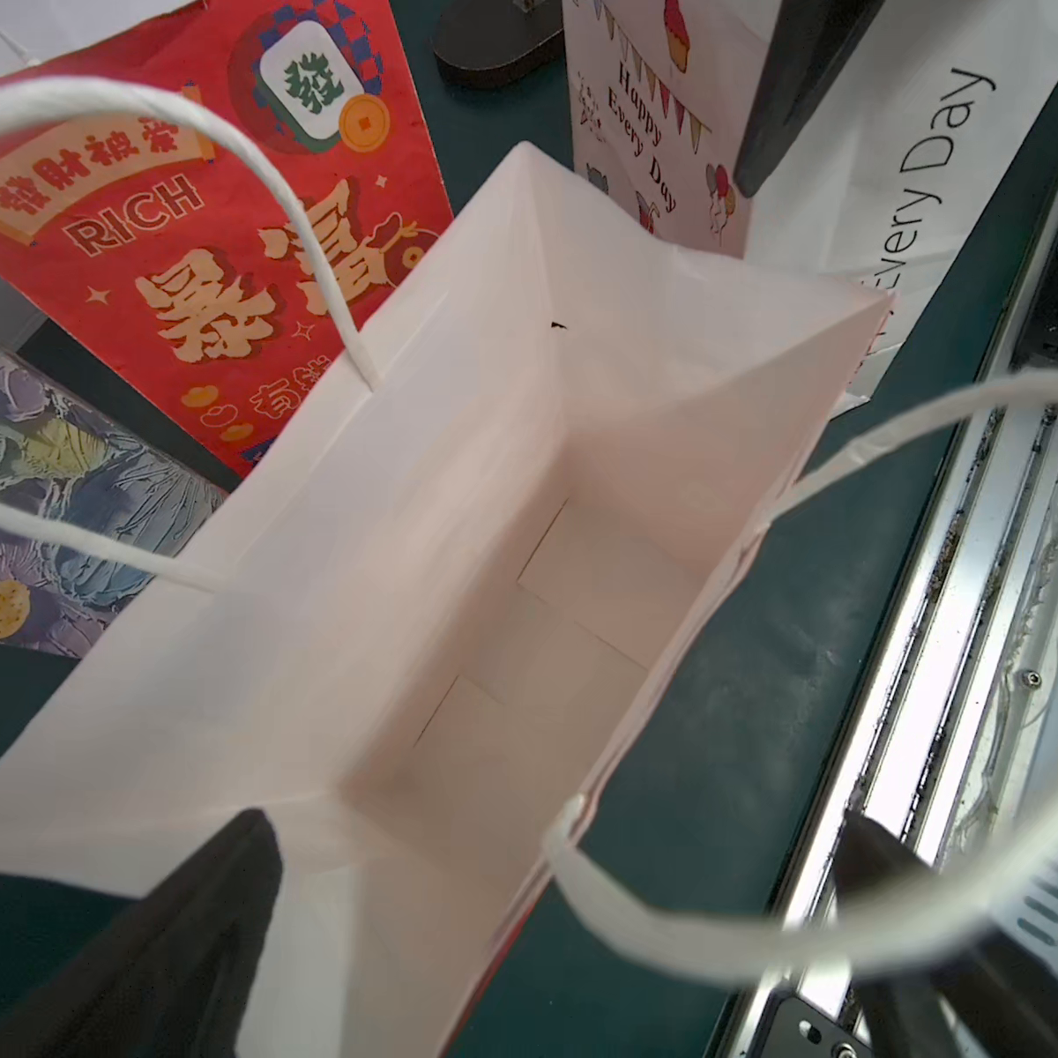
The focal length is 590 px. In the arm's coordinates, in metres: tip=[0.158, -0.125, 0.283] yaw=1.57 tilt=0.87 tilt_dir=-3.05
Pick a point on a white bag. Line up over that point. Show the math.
White bag: pixel (502, 670)
Going straight down, the gripper lands at: (604, 792)
Offset right in the image: about -0.062 m
Offset up in the image: about 0.066 m
Image right, in the arm's axes = (cos(yaw), sin(yaw)) = (cos(1.57), sin(1.57)) = (0.001, 1.000)
Image up, in the arm's axes = (-sin(yaw), cos(yaw)) = (-1.000, 0.001)
Move = offset right * image right + offset up * image up = -0.062 * (0.001, 1.000) + 0.066 * (-1.000, 0.001) = (-0.066, -0.062) m
Target = tip + move = (0.158, -0.125) + (-0.066, -0.062) = (0.092, -0.187) m
Distance to move = sqrt((-0.066)^2 + (-0.062)^2) = 0.091 m
Lined up before the move (within 0.02 m)? 0.091 >= 0.02, so no
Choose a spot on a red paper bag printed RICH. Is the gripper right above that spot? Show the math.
Red paper bag printed RICH: pixel (137, 233)
Going straight down, the gripper lands at: (604, 792)
Offset right in the image: about -0.205 m
Offset up in the image: about 0.228 m
Image right, in the arm's axes = (cos(yaw), sin(yaw)) = (cos(1.57), sin(1.57)) = (0.001, 1.000)
Image up, in the arm's axes = (-sin(yaw), cos(yaw)) = (-1.000, 0.001)
Move = offset right * image right + offset up * image up = -0.205 * (0.001, 1.000) + 0.228 * (-1.000, 0.001) = (-0.228, -0.205) m
Target = tip + move = (0.158, -0.125) + (-0.228, -0.205) = (-0.070, -0.330) m
Distance to move = sqrt((-0.228)^2 + (-0.205)^2) = 0.307 m
Lined up (within 0.02 m)? 0.307 >= 0.02, so no
